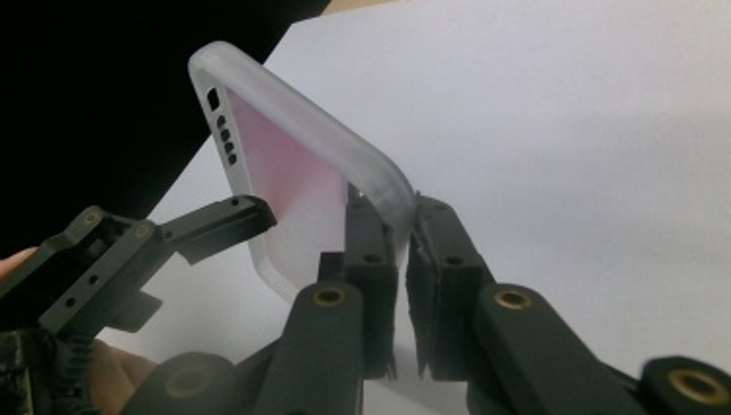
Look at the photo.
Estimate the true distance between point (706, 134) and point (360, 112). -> 9.0 inches
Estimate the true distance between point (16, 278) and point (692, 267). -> 10.1 inches
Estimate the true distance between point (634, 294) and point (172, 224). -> 7.4 inches
